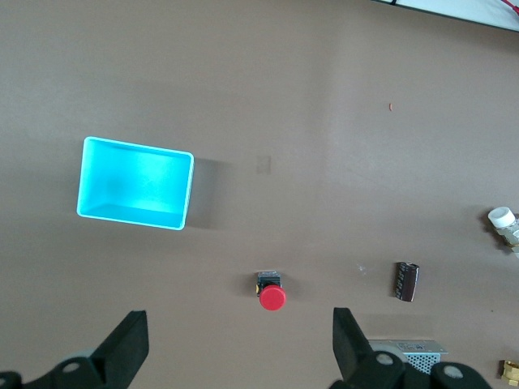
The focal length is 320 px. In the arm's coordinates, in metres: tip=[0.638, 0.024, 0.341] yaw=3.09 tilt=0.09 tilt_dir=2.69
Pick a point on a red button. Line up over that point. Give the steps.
Red button: at (272, 297)
Going straight down, the gripper lands at: (238, 210)
Error right in the picture ≈ 0.046 m
Error up in the picture ≈ -0.118 m
Picture right, in the arm's axes = (cos(yaw), sin(yaw)) = (cos(3.09), sin(3.09)) = (-0.999, 0.052)
Picture up, in the arm's axes = (-sin(yaw), cos(yaw)) = (-0.052, -0.999)
Move = error right * picture right + error up * picture up = 0.046 * (-0.999, 0.052) + (-0.118) * (-0.052, -0.999) = (-0.040, 0.120) m
Goal = tip + move = (0.638, 0.024) + (-0.040, 0.120) = (0.598, 0.144) m
Length of the move = sqrt((-0.040)^2 + 0.120^2) = 0.126 m
Lined up already (within 0.02 m)? 0.126 >= 0.02, so no
